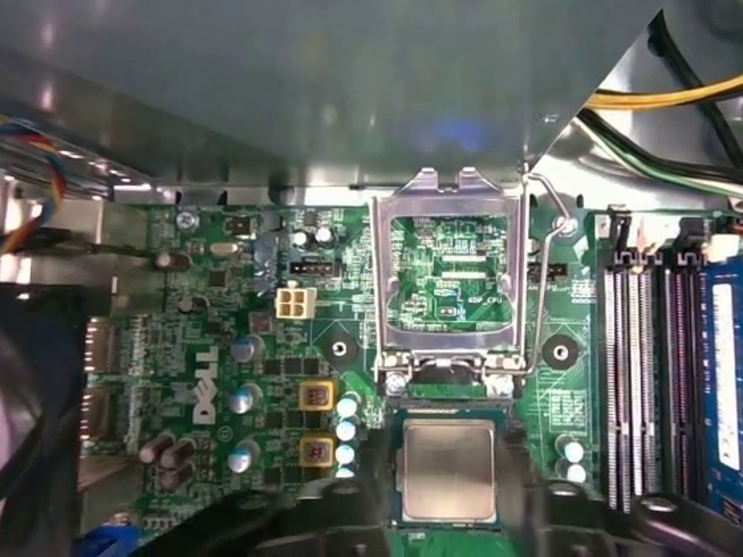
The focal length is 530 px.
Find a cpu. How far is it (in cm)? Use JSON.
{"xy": [447, 468], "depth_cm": 16.9}
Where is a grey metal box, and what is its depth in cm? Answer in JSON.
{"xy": [320, 40], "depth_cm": 8.3}
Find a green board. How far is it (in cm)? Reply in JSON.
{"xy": [189, 304], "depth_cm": 18.1}
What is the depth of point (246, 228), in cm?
18.6
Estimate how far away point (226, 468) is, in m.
0.178
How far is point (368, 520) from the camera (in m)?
0.094
